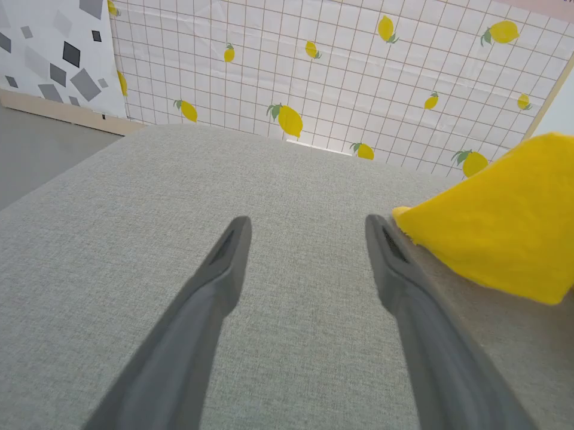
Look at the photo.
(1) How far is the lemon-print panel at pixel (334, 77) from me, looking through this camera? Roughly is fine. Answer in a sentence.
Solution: In this image, the depth of the lemon-print panel at pixel (334, 77) is roughly 81 cm.
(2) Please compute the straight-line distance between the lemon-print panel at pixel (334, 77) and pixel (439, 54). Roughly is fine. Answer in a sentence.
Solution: Going straight from the lemon-print panel at pixel (334, 77) to pixel (439, 54) covers 27 cm.
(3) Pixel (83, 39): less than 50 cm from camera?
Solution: no
